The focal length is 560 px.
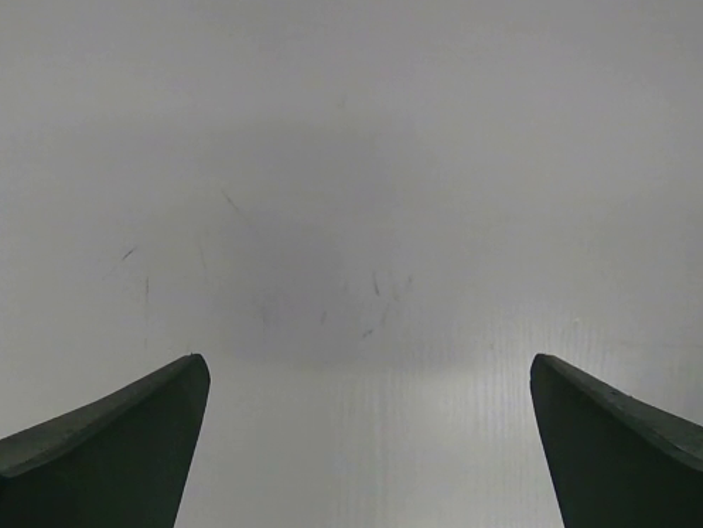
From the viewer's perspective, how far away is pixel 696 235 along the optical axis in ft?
1.04

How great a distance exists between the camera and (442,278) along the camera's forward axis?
1.090ft

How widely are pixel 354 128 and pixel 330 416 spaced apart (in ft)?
0.58

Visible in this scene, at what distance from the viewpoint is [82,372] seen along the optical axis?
0.35m

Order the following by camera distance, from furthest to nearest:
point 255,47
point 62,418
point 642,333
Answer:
point 255,47 → point 642,333 → point 62,418

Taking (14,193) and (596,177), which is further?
(14,193)

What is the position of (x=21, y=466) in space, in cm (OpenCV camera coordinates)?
(-4.6, 2.8, 7.5)

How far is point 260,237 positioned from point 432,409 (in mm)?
149

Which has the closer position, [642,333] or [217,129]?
[642,333]

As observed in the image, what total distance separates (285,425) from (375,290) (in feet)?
0.33

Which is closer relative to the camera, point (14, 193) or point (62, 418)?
point (62, 418)

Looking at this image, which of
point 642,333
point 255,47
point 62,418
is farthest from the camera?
point 255,47

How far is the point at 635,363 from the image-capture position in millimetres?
317

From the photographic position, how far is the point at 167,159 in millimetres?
355

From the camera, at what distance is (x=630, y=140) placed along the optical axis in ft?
1.06

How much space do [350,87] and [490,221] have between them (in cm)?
11.8

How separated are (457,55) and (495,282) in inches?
5.41

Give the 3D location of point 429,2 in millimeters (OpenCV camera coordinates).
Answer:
(46, -157, 341)

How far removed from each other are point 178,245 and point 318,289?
0.304 feet

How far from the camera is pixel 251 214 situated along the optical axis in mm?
347

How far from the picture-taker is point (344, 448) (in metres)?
0.33

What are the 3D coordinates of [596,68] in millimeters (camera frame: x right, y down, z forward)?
(144, -115, 328)

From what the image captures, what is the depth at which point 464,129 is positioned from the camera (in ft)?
1.10
